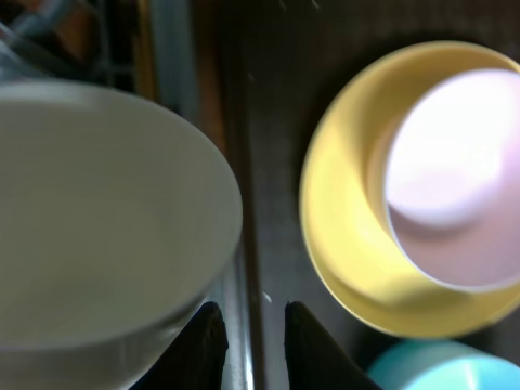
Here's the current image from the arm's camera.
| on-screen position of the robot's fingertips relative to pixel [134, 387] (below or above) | Above. |
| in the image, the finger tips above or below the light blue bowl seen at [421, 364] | Above. |
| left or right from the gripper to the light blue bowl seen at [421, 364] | Right. |
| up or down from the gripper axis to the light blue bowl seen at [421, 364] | Down. |
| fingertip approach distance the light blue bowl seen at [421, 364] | 8 cm. |
